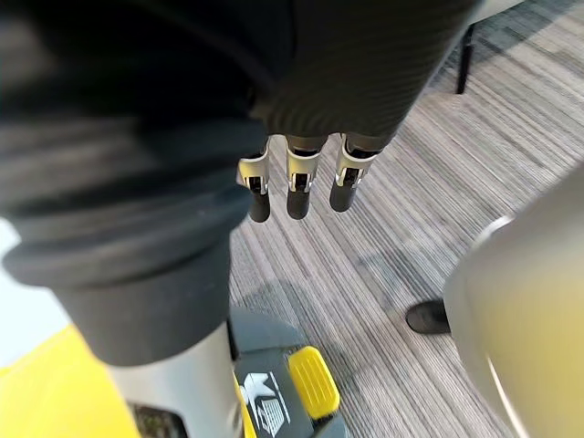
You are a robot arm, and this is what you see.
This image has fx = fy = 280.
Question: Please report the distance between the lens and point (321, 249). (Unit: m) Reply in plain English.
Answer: Along the camera's viewing axis, point (321, 249) is 0.659 meters out.

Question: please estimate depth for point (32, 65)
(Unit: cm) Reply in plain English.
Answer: From the lens, point (32, 65) is about 3.3 centimeters away.

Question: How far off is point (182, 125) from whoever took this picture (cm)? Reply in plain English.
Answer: Point (182, 125) lies at roughly 4.6 centimeters from the camera.

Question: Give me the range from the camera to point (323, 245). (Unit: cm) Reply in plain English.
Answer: The distance between the lens and point (323, 245) is 65.9 centimeters.

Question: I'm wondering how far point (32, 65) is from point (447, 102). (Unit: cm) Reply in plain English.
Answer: Going straight from point (447, 102) to point (32, 65) covers 79.0 centimeters.

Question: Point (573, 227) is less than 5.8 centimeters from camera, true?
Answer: No

